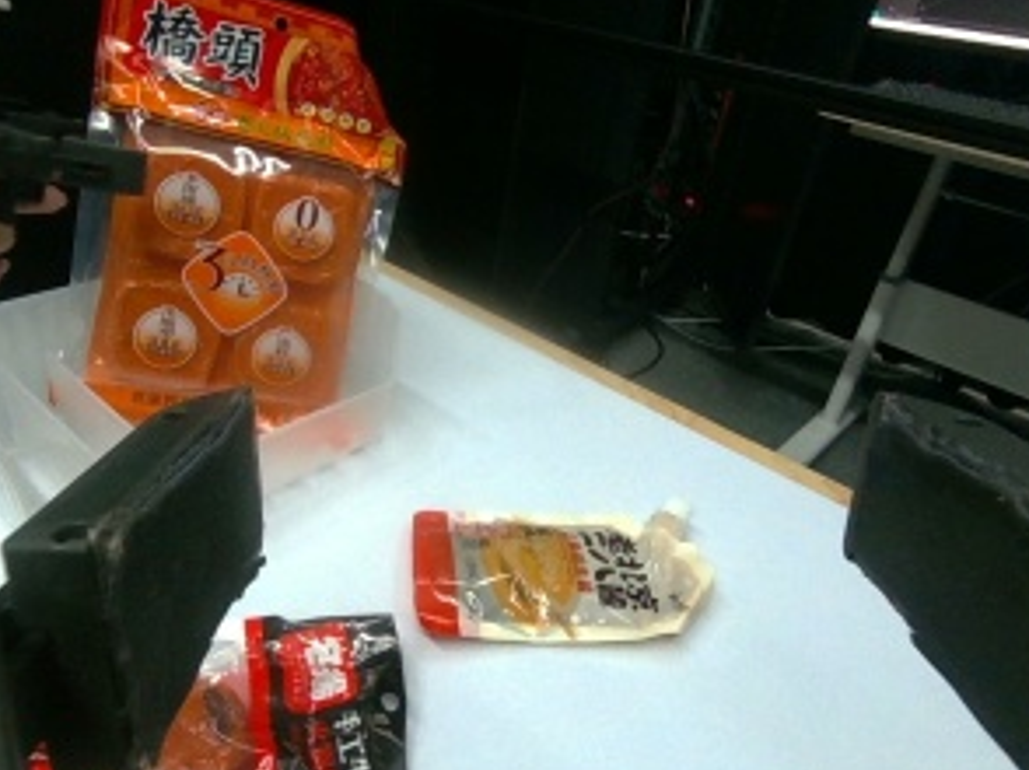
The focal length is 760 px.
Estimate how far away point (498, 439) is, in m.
0.52
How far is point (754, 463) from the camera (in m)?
0.53
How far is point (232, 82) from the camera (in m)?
0.45
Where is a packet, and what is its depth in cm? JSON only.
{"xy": [523, 579], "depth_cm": 38.7}
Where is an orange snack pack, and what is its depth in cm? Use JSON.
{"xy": [239, 96], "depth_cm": 44.9}
